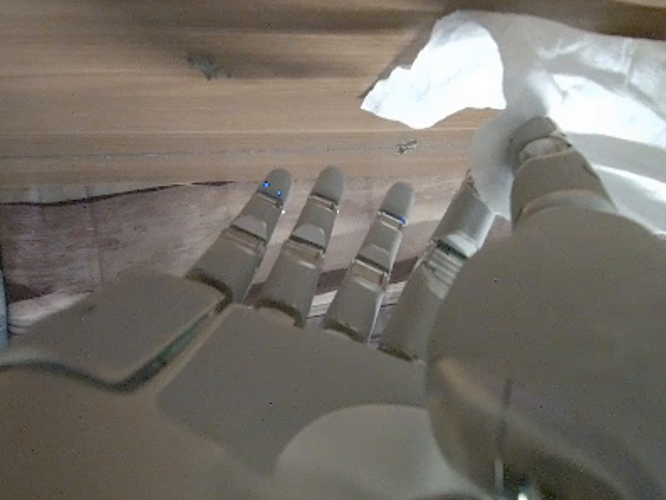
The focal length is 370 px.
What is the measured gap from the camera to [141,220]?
653 mm

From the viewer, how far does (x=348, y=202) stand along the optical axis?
65.7 centimetres

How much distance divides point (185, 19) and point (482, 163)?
0.116m

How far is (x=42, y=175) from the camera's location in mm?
491

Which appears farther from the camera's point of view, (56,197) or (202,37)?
(56,197)

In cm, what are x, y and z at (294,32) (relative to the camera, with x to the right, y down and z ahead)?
(-1.5, -8.0, 14.9)

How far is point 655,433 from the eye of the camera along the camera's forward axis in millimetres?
41

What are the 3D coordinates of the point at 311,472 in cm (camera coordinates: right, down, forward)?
(-0.3, 2.9, 5.4)

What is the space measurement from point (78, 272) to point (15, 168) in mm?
273

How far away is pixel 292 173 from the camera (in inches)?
22.64

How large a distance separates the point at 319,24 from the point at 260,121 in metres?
0.145

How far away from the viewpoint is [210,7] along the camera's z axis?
131mm

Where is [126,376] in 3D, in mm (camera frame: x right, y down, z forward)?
(-31, 18, 60)

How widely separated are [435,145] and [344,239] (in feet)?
0.949

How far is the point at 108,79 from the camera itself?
0.192 meters

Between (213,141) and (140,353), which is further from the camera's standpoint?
(213,141)

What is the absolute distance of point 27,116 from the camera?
24.9cm

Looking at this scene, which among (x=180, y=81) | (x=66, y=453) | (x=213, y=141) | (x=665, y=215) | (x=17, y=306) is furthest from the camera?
(x=17, y=306)

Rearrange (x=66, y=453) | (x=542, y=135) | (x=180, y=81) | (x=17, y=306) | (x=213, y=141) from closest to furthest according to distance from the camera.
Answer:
(x=66, y=453) → (x=542, y=135) → (x=180, y=81) → (x=213, y=141) → (x=17, y=306)

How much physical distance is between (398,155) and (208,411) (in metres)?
0.417

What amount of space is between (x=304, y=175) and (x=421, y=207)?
0.721 feet

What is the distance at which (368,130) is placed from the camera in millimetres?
315

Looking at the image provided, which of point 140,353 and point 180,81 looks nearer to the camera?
point 140,353
